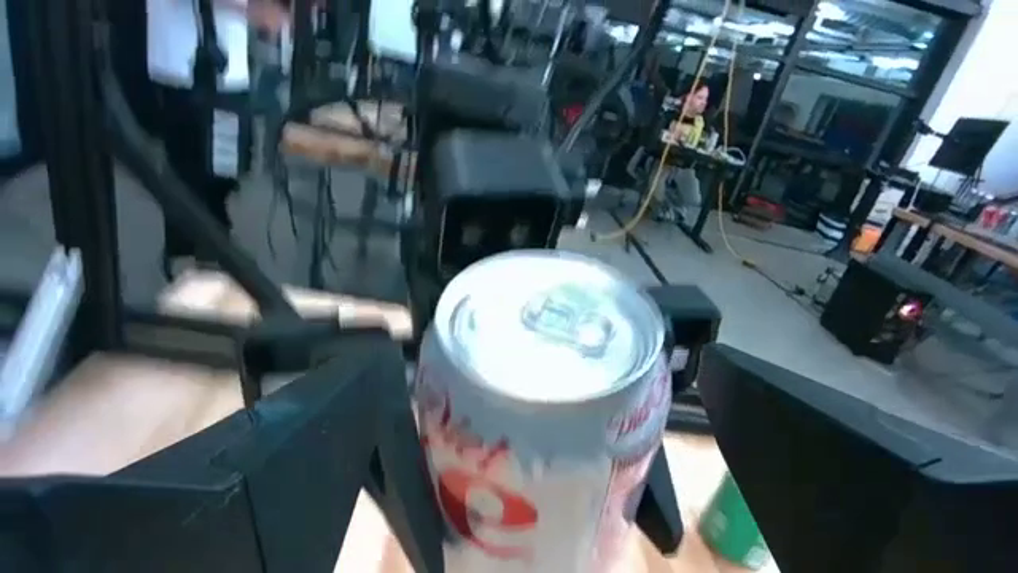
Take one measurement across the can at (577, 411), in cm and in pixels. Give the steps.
Physical span ~ 5.9 cm
Endpoints: (415, 411), (667, 411)
Apparent span = 667 - 415 = 252 px
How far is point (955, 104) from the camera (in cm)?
356.3
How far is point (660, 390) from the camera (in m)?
0.119
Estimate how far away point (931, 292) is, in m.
2.796
